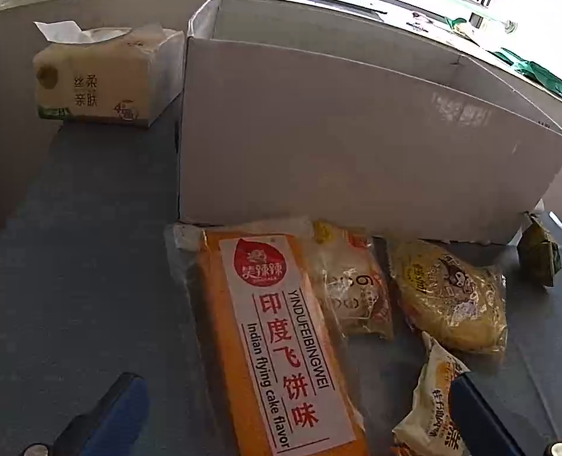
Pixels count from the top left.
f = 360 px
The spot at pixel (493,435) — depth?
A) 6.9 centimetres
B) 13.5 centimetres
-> A) 6.9 centimetres
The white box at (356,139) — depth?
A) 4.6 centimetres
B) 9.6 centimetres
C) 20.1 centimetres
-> C) 20.1 centimetres
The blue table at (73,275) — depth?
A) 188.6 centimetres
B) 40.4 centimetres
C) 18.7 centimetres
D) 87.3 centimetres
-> C) 18.7 centimetres
